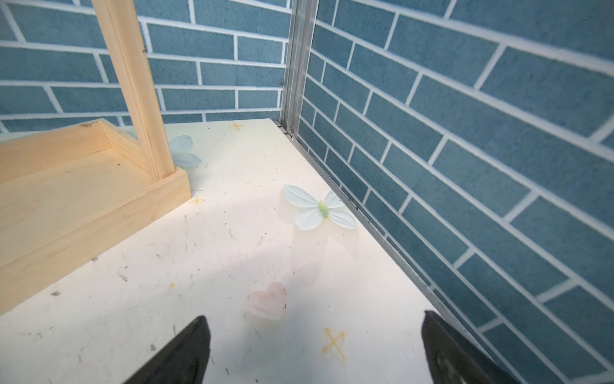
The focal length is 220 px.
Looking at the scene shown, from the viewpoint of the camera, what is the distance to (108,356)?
0.16 metres

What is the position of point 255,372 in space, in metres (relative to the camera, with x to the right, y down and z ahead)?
(-0.043, 0.128, 0.171)

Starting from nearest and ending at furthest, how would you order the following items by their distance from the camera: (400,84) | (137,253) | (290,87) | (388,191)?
1. (137,253)
2. (400,84)
3. (388,191)
4. (290,87)

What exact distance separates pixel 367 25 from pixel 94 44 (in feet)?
1.23

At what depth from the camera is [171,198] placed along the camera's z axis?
0.829 feet

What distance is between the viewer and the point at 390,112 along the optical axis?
30.8 centimetres

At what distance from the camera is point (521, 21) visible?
0.589ft

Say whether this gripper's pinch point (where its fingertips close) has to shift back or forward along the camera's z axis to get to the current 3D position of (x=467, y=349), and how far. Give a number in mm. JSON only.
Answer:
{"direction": "back", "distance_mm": 25}

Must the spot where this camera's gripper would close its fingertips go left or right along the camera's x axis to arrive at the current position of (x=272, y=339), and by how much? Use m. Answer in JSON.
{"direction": "left", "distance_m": 0.034}

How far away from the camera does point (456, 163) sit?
24.6cm

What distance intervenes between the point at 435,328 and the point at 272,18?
45.2 cm

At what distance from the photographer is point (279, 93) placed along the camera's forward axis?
0.46m

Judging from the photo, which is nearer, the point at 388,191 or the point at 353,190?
the point at 388,191

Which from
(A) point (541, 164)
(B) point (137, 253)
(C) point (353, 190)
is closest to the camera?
(A) point (541, 164)

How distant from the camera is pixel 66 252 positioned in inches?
7.16

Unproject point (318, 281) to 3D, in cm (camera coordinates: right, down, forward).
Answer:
(0.9, 8.5, 23.9)

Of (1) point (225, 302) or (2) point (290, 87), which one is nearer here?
(1) point (225, 302)

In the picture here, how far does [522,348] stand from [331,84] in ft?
1.40

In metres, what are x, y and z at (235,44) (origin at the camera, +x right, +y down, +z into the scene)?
(-0.125, -0.243, 0.361)

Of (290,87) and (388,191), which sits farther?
(290,87)

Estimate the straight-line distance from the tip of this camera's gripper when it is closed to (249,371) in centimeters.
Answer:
11.7

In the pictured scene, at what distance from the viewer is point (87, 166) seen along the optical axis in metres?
0.27

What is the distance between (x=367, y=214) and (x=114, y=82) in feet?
1.45

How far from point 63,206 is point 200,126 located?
218 millimetres

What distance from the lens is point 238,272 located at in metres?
0.23

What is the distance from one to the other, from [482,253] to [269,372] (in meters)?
0.25

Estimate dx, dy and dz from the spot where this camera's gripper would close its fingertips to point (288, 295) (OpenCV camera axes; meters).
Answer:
(-0.023, 0.041, 0.125)
